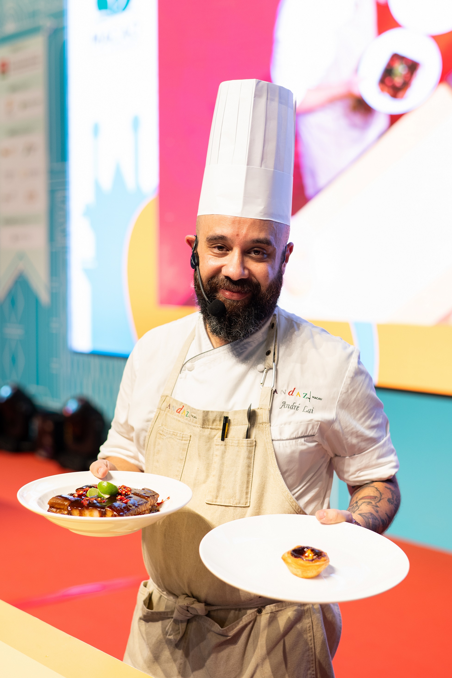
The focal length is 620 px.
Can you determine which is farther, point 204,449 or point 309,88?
point 309,88

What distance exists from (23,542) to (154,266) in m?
1.78

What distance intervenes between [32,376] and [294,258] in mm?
2673

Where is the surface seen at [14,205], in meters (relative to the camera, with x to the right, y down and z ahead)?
(-1.71, -1.07, 5.00)

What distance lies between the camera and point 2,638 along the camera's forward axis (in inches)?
43.5

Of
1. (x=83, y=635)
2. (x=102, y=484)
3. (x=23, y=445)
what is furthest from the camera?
(x=23, y=445)

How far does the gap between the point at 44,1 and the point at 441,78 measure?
10.5 feet

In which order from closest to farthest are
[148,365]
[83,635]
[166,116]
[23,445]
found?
[148,365], [83,635], [166,116], [23,445]

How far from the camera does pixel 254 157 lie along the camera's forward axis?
1.43 meters

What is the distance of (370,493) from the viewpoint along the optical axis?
1306mm

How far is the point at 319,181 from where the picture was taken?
310cm

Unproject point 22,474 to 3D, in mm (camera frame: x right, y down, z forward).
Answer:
(-1386, 926, 4227)

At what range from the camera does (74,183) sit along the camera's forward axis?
14.5 ft

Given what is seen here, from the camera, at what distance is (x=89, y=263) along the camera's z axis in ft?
14.4

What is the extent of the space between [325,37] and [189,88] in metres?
0.92

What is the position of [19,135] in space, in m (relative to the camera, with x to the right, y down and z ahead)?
(-1.62, -1.60, 4.88)

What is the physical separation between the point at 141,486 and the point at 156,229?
276 cm

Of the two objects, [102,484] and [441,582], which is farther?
[441,582]

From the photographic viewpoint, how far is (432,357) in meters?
2.84

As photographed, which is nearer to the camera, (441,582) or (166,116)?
(441,582)

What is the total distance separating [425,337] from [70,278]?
2.69m

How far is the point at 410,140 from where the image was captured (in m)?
2.79

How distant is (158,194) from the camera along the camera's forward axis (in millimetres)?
3828
